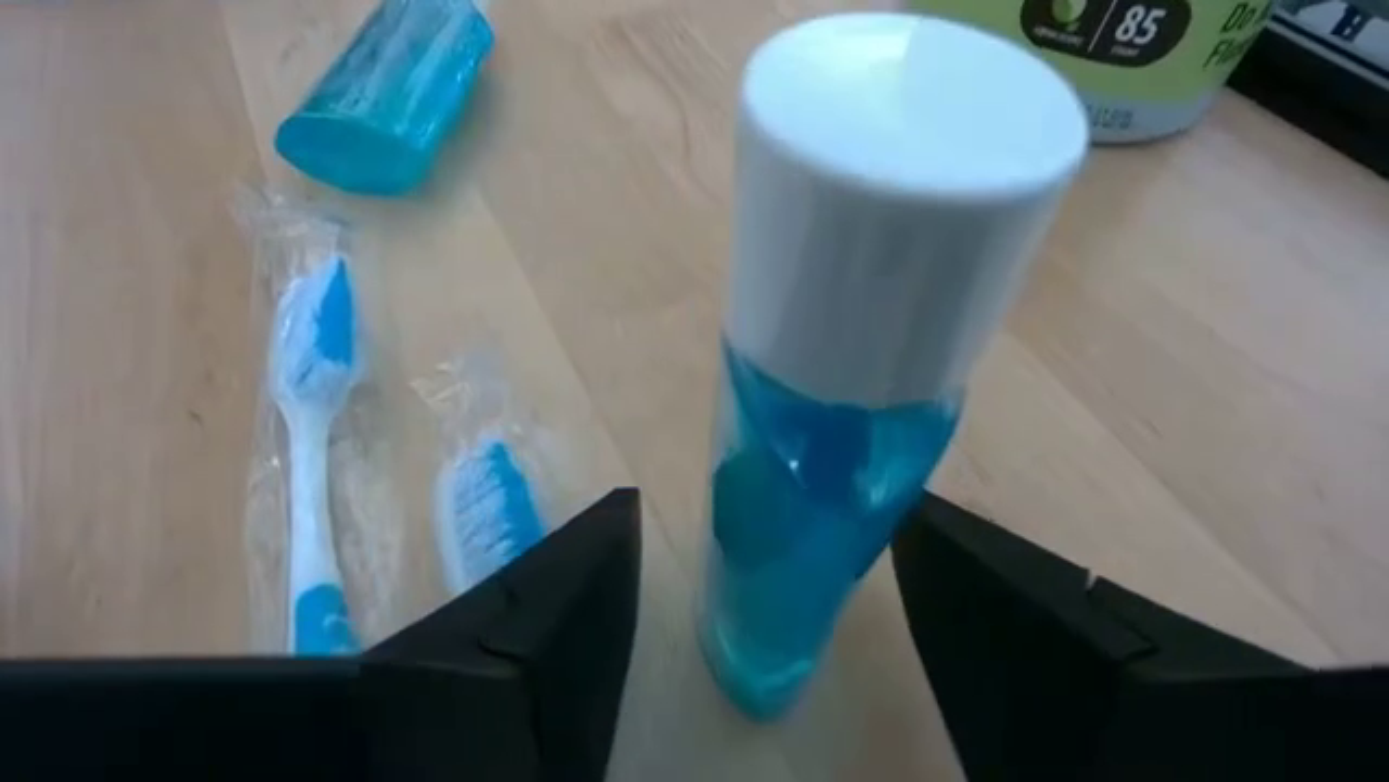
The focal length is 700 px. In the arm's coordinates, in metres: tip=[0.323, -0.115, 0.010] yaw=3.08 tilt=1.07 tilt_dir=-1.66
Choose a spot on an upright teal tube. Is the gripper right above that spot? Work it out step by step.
Upright teal tube: at (836, 478)
Going straight down, the gripper lands at: (767, 513)
Gap right in the picture: about -0.002 m
Gap up in the picture: about -0.023 m (as if seen from straight overhead; perspective puts the point's pixel above the landing spot)
Picture right, in the arm's axes = (cos(yaw), sin(yaw)) = (cos(3.08), sin(3.08)) = (-0.998, 0.062)
Picture up, in the arm's axes = (-sin(yaw), cos(yaw)) = (-0.062, -0.998)
Move = gap right * picture right + gap up * picture up = -0.002 * (-0.998, 0.062) + (-0.023) * (-0.062, -0.998) = (0.003, 0.023) m
Goal = tip + move = (0.323, -0.115) + (0.003, 0.023) = (0.326, -0.092) m
Length of the move = sqrt(0.003^2 + 0.023^2) = 0.023 m
Lined up (within 0.02 m)? 0.023 >= 0.02, so no
